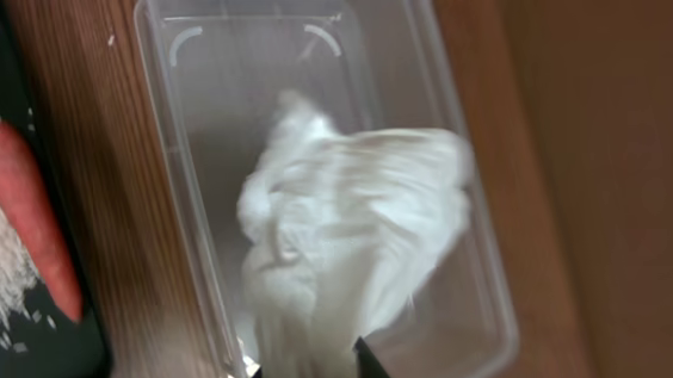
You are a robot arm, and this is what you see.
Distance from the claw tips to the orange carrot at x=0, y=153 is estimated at 23.9 cm.
